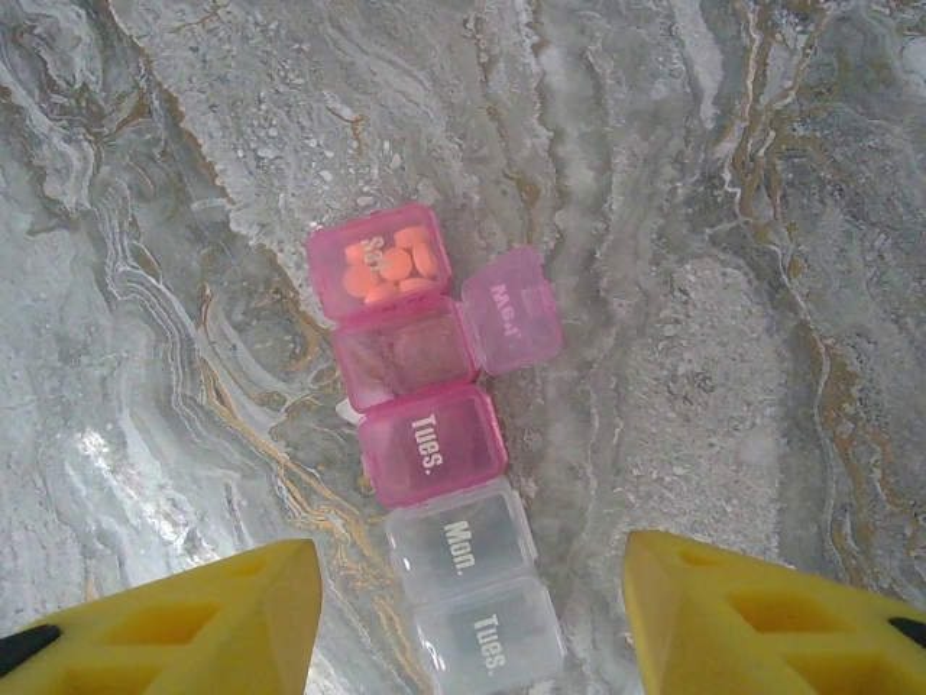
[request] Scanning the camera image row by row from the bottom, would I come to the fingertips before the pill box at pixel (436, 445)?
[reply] Yes.
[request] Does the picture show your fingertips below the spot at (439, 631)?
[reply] No.
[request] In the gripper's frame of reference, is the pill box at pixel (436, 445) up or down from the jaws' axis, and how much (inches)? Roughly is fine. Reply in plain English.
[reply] The up/down move of the end effector in its own frame that lines it up with the pill box at pixel (436, 445) is 1 inch down.
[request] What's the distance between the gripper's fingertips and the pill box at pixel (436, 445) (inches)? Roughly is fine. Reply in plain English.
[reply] The gap between the jaw tips and the pill box at pixel (436, 445) is about 3 inches.
